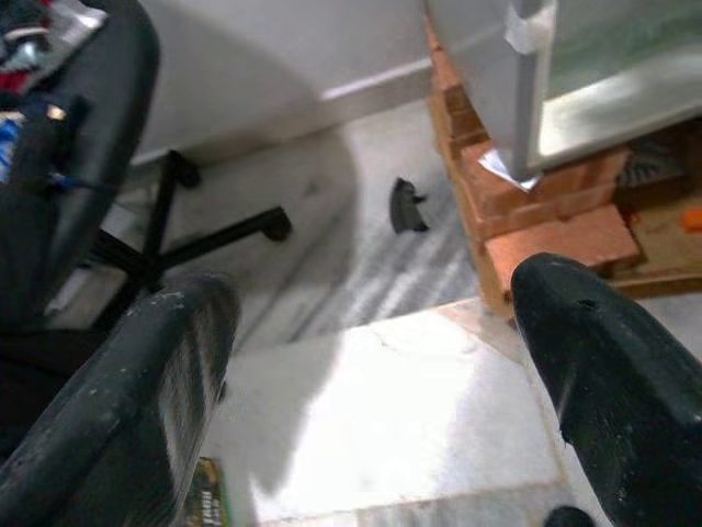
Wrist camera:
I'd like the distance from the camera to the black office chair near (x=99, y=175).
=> Its depth is about 46.9 cm.
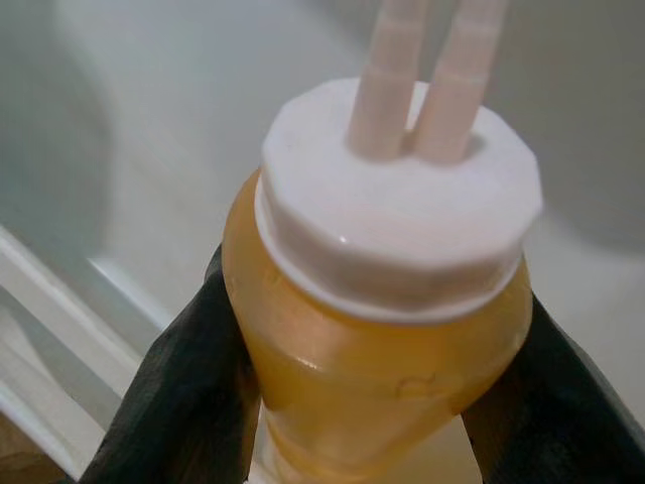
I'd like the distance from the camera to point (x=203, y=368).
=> Its depth is about 5.7 cm.
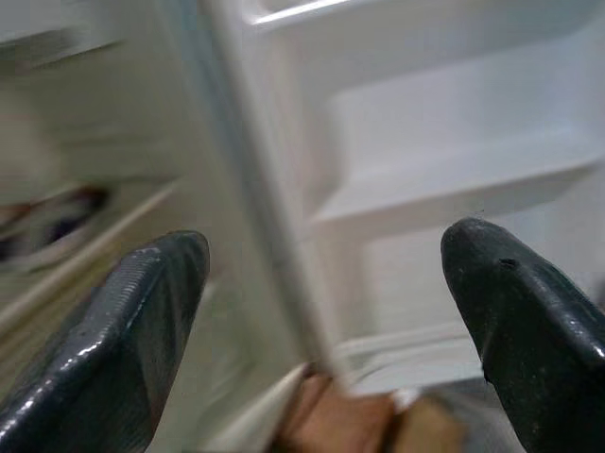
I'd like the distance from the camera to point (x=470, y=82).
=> Its depth is about 40.0 cm.
